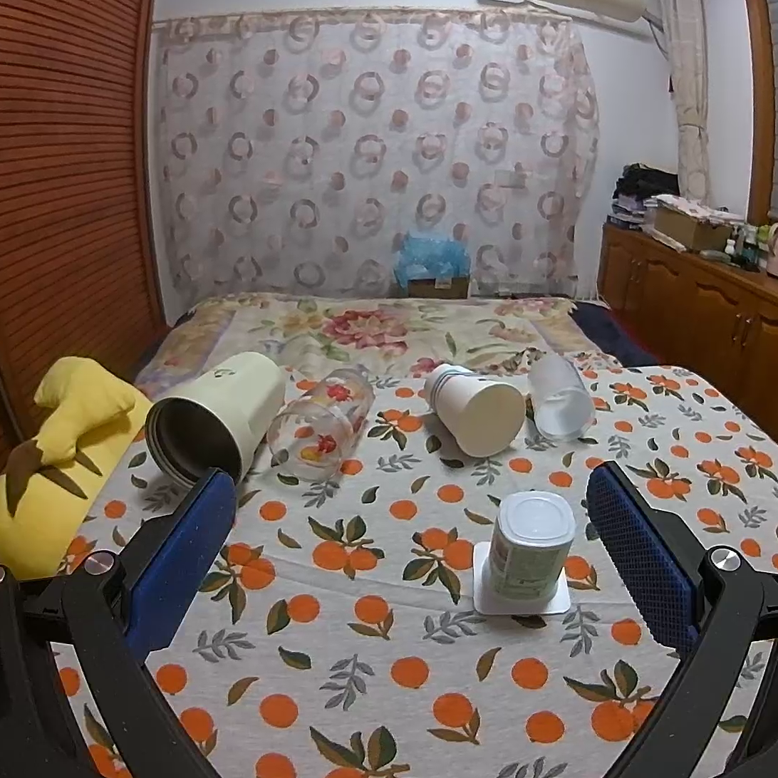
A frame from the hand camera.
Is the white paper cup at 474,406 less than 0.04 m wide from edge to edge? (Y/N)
N

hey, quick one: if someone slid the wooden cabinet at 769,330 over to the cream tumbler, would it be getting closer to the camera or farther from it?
Closer

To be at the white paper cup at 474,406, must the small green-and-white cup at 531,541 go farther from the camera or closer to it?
Farther

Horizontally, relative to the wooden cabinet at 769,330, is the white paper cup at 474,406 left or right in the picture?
Left

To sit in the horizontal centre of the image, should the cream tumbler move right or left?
Right

